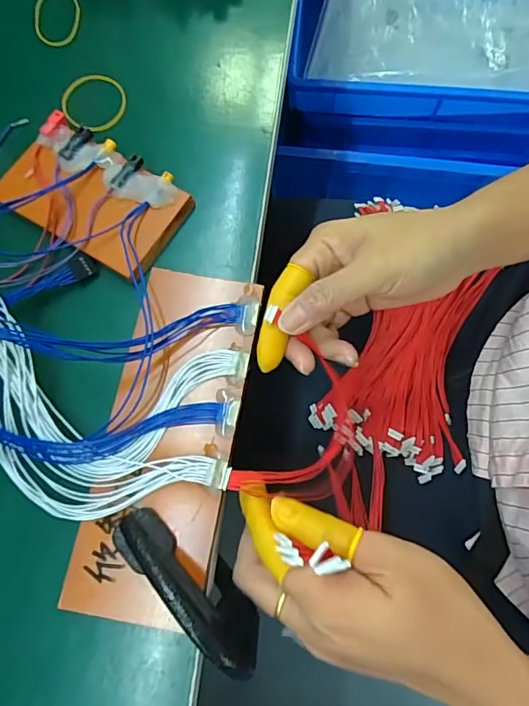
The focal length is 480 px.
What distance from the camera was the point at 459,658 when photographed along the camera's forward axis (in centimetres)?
23.3

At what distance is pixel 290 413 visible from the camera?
42.6cm

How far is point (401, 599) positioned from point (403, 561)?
1.7 centimetres

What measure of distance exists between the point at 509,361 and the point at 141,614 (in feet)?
0.94

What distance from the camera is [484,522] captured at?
1.197 feet

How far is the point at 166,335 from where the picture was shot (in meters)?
0.29

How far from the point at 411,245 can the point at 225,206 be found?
13.2cm

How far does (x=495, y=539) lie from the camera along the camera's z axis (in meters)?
0.36

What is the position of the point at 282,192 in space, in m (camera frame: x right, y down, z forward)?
(0.028, -0.252, 0.744)

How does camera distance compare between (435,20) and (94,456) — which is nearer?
(94,456)

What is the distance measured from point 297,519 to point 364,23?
706 millimetres

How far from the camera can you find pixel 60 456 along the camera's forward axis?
282 mm

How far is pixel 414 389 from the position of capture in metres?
0.41

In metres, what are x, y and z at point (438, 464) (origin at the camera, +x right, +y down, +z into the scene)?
(0.140, 0.089, 0.386)

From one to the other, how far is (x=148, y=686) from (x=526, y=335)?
0.31 meters

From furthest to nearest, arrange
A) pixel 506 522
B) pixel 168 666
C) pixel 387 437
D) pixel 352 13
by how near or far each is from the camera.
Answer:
pixel 352 13 → pixel 387 437 → pixel 506 522 → pixel 168 666

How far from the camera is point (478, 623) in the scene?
241 mm

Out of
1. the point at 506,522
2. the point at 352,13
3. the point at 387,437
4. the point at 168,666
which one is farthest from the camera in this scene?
the point at 352,13

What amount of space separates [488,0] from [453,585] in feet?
2.68

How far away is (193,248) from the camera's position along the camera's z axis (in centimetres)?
32.4

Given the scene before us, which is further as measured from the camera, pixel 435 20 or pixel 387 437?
pixel 435 20

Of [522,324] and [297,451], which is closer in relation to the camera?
[522,324]

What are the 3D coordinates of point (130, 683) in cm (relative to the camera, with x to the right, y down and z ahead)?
(-6.9, 17.1, 26.5)
